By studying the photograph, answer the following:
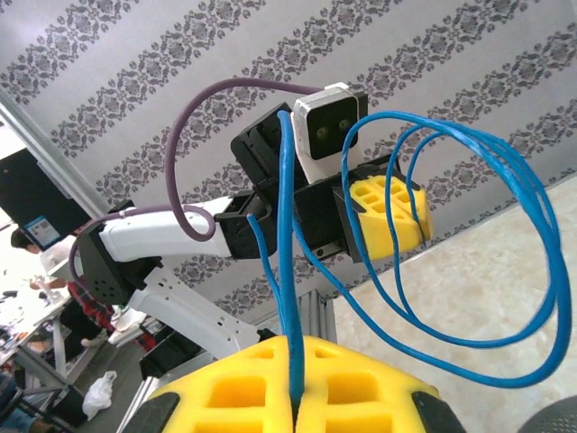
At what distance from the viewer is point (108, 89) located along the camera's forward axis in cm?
71.4

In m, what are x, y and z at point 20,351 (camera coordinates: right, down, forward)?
(-2.337, 1.140, 3.054)

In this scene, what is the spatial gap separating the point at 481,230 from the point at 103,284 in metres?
0.673

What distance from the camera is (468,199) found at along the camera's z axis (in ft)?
2.553

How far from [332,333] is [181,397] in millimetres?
686

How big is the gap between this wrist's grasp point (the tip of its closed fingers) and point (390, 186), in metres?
0.181

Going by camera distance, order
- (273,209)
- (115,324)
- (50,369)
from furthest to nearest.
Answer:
(50,369)
(115,324)
(273,209)

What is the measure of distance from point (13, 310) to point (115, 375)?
113.7 cm

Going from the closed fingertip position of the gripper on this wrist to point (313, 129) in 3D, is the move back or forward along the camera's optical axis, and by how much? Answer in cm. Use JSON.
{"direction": "forward", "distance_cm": 15.8}

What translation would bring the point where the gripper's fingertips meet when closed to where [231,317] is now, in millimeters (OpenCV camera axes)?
(-90, 116, 457)

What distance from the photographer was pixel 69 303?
3.432m

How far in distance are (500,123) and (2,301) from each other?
410.8 cm

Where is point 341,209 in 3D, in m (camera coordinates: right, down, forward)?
(0.038, -0.008, 0.254)

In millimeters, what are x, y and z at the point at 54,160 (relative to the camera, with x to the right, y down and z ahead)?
(-503, -129, 755)

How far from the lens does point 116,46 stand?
2.233 feet

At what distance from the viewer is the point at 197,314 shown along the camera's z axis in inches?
20.41

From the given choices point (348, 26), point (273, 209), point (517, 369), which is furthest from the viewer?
point (348, 26)

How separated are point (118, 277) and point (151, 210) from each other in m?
0.103

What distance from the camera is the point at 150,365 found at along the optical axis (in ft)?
3.109

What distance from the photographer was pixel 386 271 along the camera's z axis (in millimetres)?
849

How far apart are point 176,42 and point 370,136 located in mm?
424

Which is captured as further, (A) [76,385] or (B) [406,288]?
(A) [76,385]

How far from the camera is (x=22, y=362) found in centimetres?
305.4

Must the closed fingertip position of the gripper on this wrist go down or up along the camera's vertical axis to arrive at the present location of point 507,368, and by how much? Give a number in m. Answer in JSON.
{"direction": "down", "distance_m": 0.154}

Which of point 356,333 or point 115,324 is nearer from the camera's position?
point 356,333

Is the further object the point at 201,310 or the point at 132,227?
the point at 201,310

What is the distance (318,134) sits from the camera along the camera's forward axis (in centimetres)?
25.6
